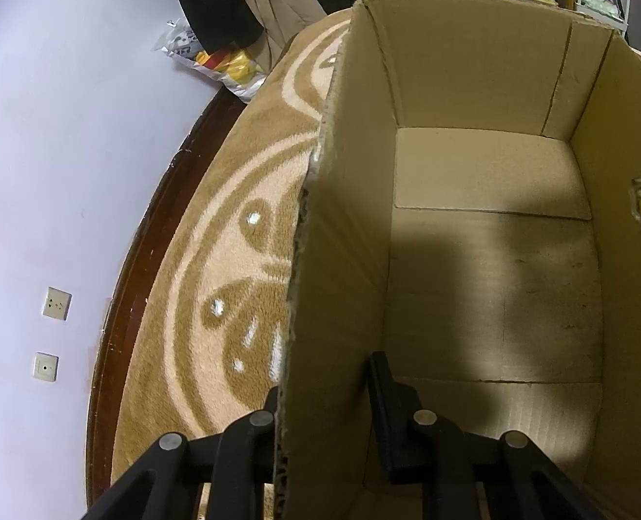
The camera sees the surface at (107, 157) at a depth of 729 mm.
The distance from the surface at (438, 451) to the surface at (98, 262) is 1039 mm.
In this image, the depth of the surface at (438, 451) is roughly 58 mm.
